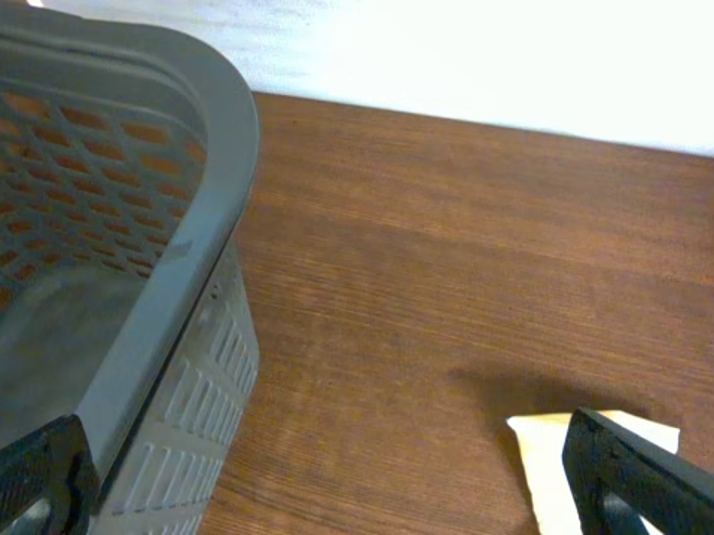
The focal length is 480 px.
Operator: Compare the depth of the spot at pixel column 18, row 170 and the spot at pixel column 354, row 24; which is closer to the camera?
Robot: spot at pixel column 18, row 170
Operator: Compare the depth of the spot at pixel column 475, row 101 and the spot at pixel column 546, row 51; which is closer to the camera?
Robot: spot at pixel column 546, row 51
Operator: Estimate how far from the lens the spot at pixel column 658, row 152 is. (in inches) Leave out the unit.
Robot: 20.2
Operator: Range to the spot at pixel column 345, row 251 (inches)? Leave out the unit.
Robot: 18.6
